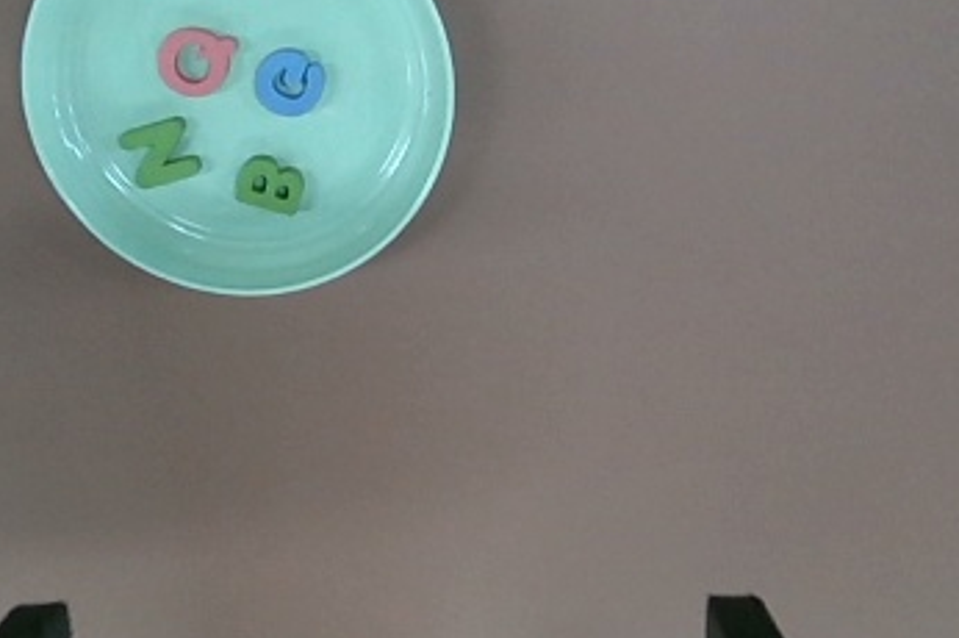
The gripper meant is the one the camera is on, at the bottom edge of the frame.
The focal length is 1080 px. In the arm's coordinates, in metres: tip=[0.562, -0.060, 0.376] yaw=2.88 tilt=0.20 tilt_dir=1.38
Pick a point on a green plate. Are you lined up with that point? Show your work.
Green plate: at (242, 70)
Where the gripper would land: (417, 107)
Offset right in the picture: about -0.083 m
Offset up in the picture: about 0.019 m
Picture right, in the arm's axes = (cos(yaw), sin(yaw)) = (cos(2.88), sin(2.88)) = (-0.966, 0.259)
Picture up, in the arm's axes = (-sin(yaw), cos(yaw)) = (-0.259, -0.966)
Move = offset right * picture right + offset up * picture up = -0.083 * (-0.966, 0.259) + 0.019 * (-0.259, -0.966) = (0.075, -0.040) m
Goal = tip + move = (0.562, -0.060) + (0.075, -0.040) = (0.637, -0.100) m
Distance to move = sqrt(0.075^2 + (-0.040)^2) = 0.085 m
Lined up (within 0.02 m)? 0.085 >= 0.02, so no
